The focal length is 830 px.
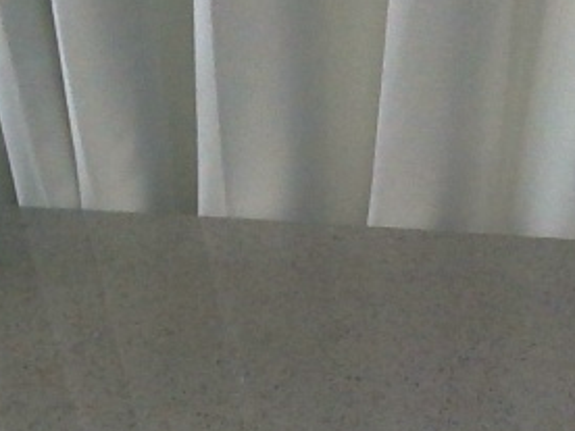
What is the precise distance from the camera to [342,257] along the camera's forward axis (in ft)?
2.305

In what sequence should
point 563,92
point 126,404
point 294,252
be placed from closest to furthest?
point 126,404 < point 563,92 < point 294,252

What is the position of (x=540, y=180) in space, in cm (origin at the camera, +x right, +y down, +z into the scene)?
(21.3, -3.0, 69.0)

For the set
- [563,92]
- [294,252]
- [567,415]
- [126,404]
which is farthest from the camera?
[294,252]

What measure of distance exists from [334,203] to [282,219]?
0.050m

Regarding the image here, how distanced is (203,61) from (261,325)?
22.3 centimetres

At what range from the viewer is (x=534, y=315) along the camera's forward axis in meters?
0.587

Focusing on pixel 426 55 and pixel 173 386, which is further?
pixel 426 55

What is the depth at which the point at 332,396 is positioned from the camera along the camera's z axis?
513 millimetres

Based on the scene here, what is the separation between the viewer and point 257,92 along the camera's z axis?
0.707 metres

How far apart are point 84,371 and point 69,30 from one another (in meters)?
0.288

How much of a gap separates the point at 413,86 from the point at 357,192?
0.119m

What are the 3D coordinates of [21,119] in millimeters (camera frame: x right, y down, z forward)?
(-224, -78, 765)

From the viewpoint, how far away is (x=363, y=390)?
0.516 m

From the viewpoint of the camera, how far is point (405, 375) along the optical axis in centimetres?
52.7

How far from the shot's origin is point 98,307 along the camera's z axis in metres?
0.645

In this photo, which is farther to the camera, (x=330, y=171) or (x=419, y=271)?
(x=330, y=171)

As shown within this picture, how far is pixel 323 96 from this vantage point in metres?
0.720

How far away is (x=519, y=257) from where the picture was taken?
0.683 meters

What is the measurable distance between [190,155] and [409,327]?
0.934 ft

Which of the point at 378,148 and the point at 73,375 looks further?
the point at 378,148

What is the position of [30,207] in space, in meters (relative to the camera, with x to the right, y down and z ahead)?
(-0.237, -0.005, 0.823)

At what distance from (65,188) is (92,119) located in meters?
0.088
